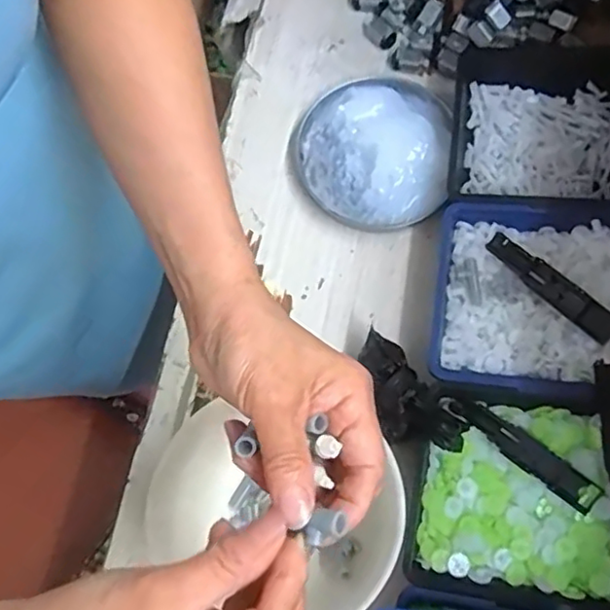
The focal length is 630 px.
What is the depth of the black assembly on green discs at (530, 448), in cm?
45.0
